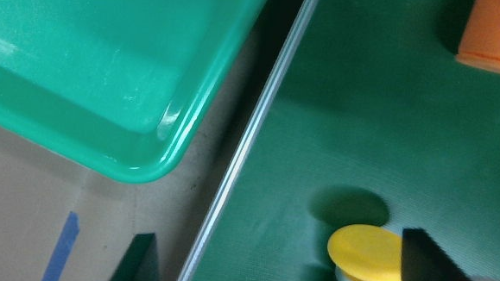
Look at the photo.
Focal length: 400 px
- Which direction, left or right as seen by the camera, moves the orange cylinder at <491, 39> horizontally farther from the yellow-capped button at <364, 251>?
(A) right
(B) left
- A
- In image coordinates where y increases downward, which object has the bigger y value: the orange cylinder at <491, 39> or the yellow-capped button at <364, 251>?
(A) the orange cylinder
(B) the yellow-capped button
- B
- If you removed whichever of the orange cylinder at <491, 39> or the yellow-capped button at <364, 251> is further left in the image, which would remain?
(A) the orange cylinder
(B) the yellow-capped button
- A
